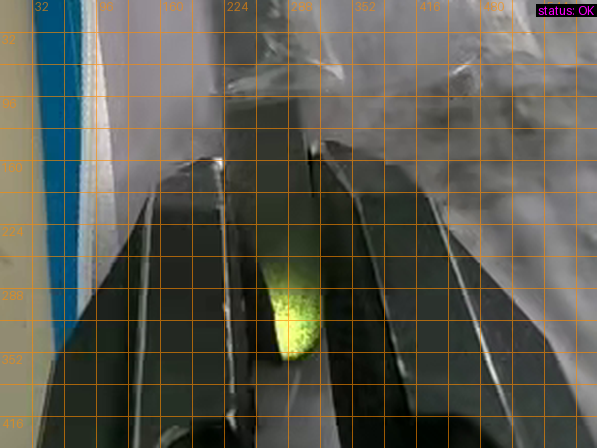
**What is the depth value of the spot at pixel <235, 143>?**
0.099 metres

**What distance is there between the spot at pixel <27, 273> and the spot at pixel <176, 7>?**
0.039 metres

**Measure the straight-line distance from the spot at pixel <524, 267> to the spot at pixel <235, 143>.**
0.039 metres

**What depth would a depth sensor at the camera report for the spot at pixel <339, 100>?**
0.103 metres

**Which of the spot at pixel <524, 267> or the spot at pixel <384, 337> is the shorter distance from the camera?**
The spot at pixel <384, 337>

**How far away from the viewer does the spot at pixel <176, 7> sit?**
0.101 metres

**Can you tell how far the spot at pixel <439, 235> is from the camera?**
0.077 metres

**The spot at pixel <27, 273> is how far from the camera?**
0.095 metres

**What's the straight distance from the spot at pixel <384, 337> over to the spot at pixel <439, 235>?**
0.014 metres

